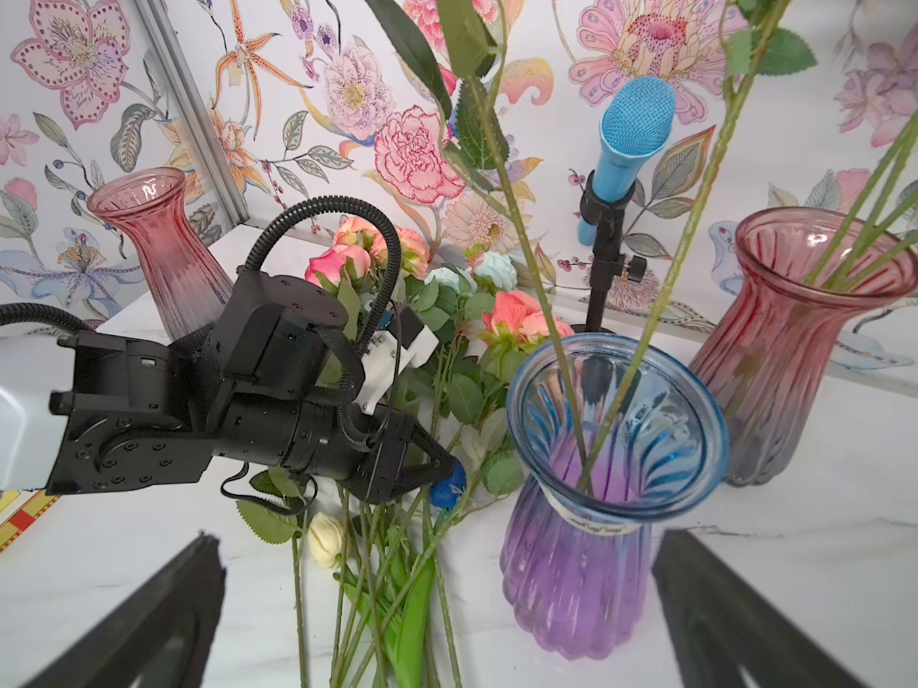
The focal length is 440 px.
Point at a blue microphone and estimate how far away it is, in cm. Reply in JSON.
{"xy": [636, 121], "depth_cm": 29.8}
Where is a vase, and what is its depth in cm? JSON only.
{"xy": [575, 561], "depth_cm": 24.9}
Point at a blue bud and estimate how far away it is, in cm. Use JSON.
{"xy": [448, 490], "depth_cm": 39.2}
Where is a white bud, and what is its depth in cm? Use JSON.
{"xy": [326, 534], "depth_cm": 37.8}
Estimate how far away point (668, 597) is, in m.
0.09
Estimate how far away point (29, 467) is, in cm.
21.0
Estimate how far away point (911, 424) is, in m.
0.42
